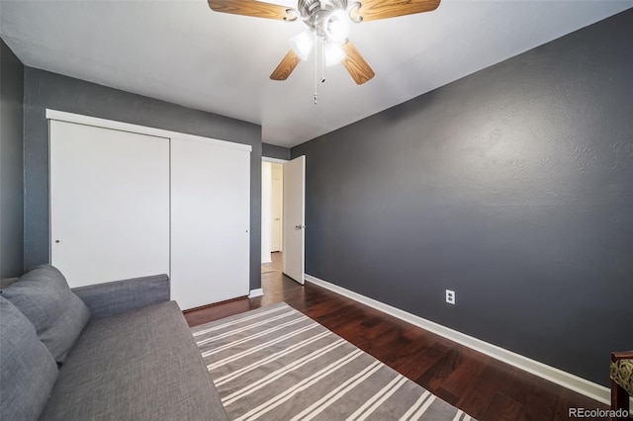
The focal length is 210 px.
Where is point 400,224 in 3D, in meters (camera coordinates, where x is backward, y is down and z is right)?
(-2.38, 0.16, 0.93)

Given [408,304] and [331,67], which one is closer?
[331,67]

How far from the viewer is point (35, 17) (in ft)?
4.32

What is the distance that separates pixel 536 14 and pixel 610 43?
501 millimetres

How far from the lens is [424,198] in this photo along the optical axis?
217 centimetres

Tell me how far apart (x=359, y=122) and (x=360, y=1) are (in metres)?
1.87

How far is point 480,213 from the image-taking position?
1817mm

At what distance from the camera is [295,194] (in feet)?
11.6

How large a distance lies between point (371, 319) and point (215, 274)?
1.93 metres

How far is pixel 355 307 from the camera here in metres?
2.62

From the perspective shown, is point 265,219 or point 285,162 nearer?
point 285,162

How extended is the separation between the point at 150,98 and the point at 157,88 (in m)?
0.27

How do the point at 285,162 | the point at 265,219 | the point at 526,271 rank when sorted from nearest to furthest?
the point at 526,271 < the point at 285,162 < the point at 265,219

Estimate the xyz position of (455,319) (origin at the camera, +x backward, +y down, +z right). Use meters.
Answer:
(-1.95, 1.00, 1.27)

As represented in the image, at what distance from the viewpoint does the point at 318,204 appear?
348 cm

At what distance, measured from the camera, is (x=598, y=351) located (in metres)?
1.35

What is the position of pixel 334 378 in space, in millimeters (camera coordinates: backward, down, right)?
(-1494, 1177, 128)

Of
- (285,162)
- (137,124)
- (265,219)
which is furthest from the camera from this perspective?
(265,219)

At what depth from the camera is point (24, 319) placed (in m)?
0.88

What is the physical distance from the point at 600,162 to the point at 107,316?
3418 mm

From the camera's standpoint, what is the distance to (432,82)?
6.47 ft

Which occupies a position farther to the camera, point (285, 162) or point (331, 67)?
point (285, 162)

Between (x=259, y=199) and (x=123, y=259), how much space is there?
61.4 inches
